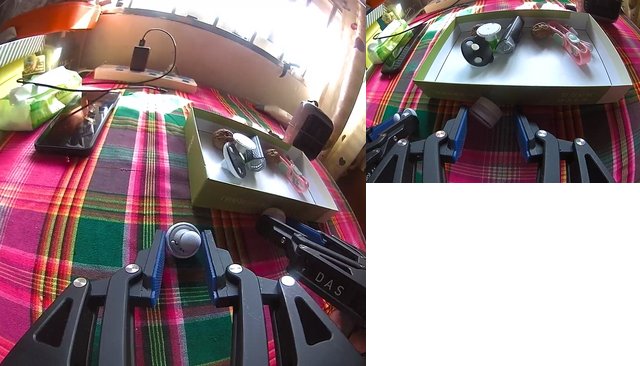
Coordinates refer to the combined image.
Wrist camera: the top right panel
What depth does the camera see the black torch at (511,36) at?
16.3 cm.
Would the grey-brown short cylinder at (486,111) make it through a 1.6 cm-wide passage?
No.
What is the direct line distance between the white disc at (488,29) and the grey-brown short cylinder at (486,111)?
11.0 cm.
